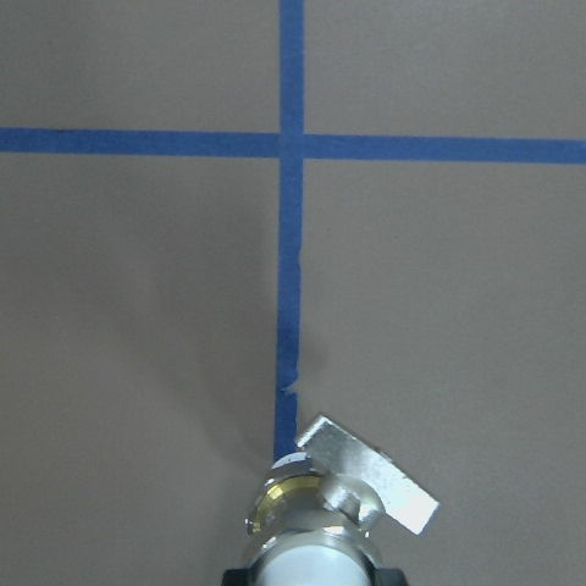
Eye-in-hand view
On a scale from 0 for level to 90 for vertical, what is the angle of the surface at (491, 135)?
0 deg.
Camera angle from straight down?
7 deg.
